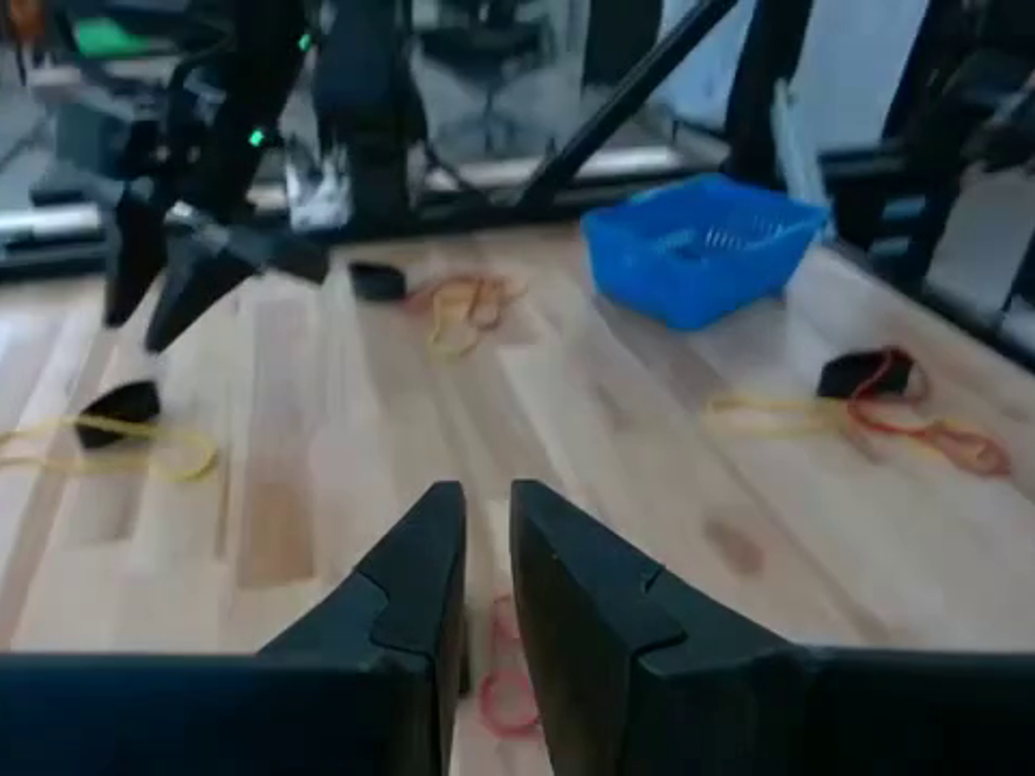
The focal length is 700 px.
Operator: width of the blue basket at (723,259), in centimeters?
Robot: About 17.5 cm.
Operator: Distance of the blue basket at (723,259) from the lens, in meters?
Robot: About 0.463 m.
